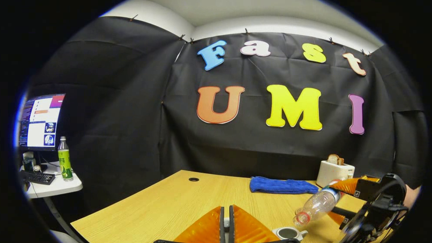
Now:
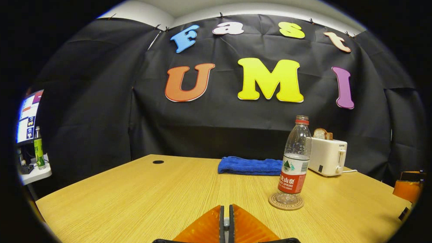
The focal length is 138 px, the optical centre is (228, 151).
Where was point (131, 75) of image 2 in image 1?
[159, 89]
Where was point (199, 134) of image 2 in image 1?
[230, 155]
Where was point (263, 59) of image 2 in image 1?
[289, 86]
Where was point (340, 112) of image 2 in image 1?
[351, 138]
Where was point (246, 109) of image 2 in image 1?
[273, 135]
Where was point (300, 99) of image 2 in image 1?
[319, 127]
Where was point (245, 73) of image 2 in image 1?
[273, 100]
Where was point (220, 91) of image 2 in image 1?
[250, 116]
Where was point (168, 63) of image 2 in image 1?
[198, 81]
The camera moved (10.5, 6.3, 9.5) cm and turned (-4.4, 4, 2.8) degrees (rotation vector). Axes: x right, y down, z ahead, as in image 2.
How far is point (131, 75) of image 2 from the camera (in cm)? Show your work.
Same point in image 1: (159, 89)
Lens distortion: too large to triangulate
Estimated depth ≈ 63.5 cm
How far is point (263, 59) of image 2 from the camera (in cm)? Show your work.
Same point in image 1: (289, 86)
Lens distortion: too large to triangulate
Estimated depth ≈ 58.6 cm
